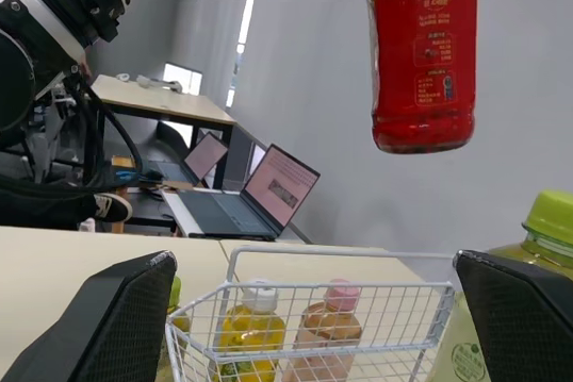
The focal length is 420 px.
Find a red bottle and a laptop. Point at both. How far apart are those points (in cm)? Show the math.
Red bottle: at (423, 7), depth: about 14.6 cm
Laptop: at (257, 213), depth: about 117.3 cm
Offset across the image: about 13.4 cm
Depth offset = 117.3 - 14.6 = 102.7 cm
Distance = sqrt(offset across the image^2 + depth offset^2) = sqrt(13.4^2 + 102.7^2) = 103.6 cm
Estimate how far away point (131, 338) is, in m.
0.073
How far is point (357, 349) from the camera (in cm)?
29.8
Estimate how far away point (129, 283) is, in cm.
7.4
